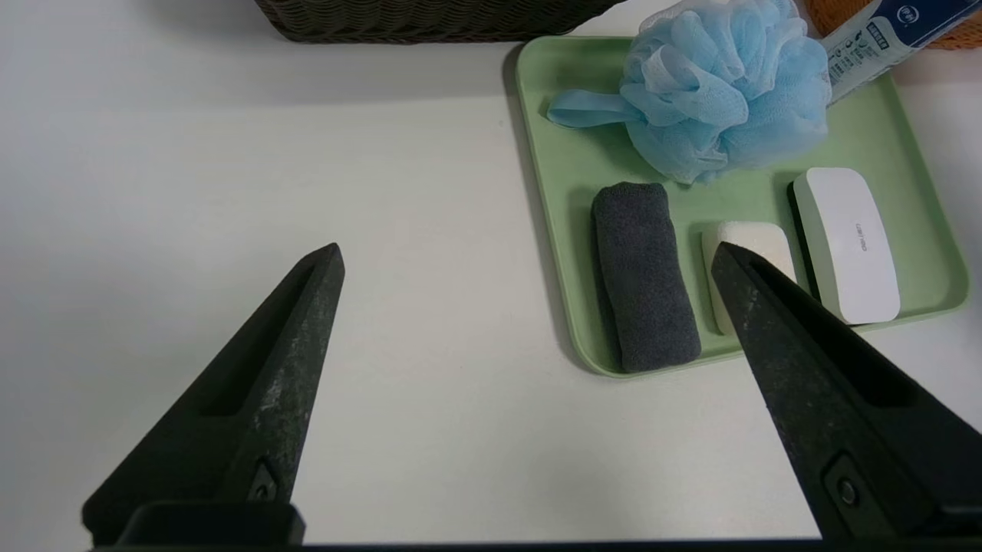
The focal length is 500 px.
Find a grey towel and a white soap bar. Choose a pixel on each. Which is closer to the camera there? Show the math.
Grey towel: at (635, 232), depth ≈ 32.8 cm
White soap bar: at (758, 236), depth ≈ 36.7 cm
Compare the depths: 32.8 < 36.7
Closer to the camera: grey towel
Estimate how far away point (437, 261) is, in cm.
33.7
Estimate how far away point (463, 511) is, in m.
0.303
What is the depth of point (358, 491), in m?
0.292
